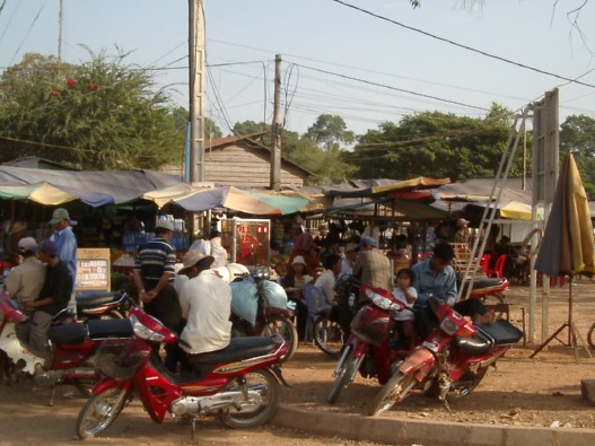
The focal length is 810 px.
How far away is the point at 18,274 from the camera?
802 centimetres

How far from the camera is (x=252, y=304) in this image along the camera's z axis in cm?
960

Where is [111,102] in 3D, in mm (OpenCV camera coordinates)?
(-6409, -4144, 28362)

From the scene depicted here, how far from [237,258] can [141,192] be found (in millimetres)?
2364

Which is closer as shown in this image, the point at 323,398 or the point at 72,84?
the point at 323,398

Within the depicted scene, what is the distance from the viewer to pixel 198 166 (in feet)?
51.4

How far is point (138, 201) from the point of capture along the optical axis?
15.5 metres

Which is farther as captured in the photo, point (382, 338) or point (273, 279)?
point (273, 279)

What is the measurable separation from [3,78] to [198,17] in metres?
19.3

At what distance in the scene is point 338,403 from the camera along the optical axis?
24.4ft

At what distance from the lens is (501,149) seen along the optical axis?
3596 centimetres

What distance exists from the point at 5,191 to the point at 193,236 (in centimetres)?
359

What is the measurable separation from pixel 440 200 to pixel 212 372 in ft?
36.8

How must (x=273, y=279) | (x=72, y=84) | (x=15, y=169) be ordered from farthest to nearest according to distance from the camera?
(x=72, y=84) > (x=15, y=169) > (x=273, y=279)

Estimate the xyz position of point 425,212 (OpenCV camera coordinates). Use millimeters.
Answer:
(2788, -219, 17794)

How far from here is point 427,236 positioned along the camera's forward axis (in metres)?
21.5

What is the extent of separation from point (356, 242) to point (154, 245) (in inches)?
343

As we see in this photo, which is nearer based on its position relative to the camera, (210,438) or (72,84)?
(210,438)

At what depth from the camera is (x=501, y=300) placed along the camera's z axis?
1039 centimetres

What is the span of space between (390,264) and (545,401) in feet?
9.93

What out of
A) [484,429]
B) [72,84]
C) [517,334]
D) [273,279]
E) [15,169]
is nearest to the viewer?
[484,429]

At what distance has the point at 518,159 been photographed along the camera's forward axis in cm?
3169

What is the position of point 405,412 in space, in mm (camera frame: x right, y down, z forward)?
(958, 1675, 7103)
